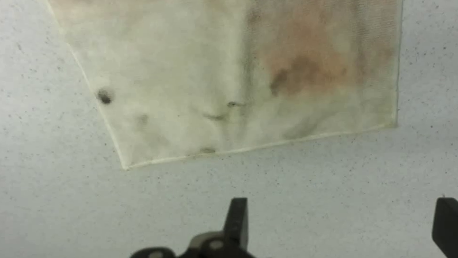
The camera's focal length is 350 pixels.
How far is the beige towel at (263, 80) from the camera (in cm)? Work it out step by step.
Physical size ≈ 29.2 cm
Edges: (87, 80), (396, 80)
Size in the image = 396 - 87 = 309 px
Depth = focal length × physical size / size in the image = 350 × 29.2 / 309 = 33.1 cm
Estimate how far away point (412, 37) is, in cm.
30.6
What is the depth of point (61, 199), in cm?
40.9
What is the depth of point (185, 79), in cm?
32.3
